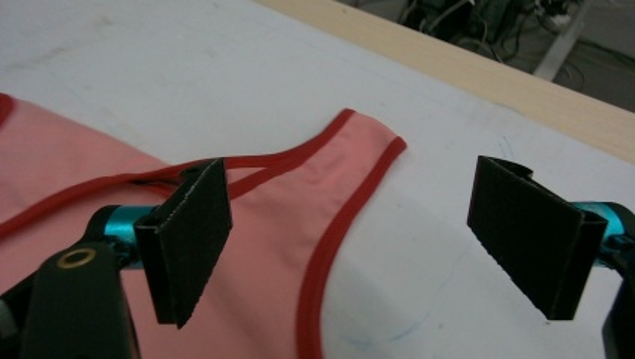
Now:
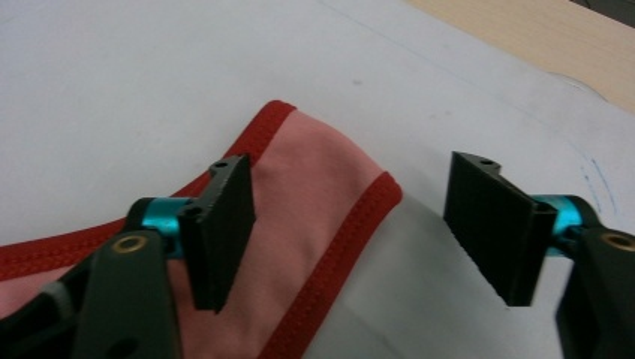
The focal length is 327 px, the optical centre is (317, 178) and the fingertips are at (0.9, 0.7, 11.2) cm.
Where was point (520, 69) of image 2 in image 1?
[470, 98]
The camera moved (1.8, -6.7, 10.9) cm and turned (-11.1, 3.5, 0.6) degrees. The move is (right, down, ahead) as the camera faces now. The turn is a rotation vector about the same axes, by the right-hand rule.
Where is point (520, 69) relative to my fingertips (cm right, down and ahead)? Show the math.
Same point in image 1: (470, 98)
Lens distortion: small
Without the rotation = (470, 98) rotated by (11.1, -3.5, -0.6) degrees = (455, 28)
Parallax in x = 455 - 520 = -65 px
Pixels from centre = 455 - 317 = 138 px
Depth = (focal length · move right - pixels from centre · move ahead) / parallax = (327 · 1.8 - 138 · 10.9) / (-65) = (588.6 - 1504.2) / (-65) = -915.6 / (-65) = 14.1 cm
Right of the camera = (x - centre x) · depth / focal length = (520 - 317) · 14.1 / 327 = 8.8 cm
Down from the camera = (y - centre y) · depth / focal length = (69 - 178) · 14.1 / 327 = -4.7 cm
From the fingertips = (right, down, depth) - fingertips = (8.8, -4.7, 14.1) - (0.9, 0.7, 11.2) = (7.9, -5.4, 2.9) cm
Between the fingers? no
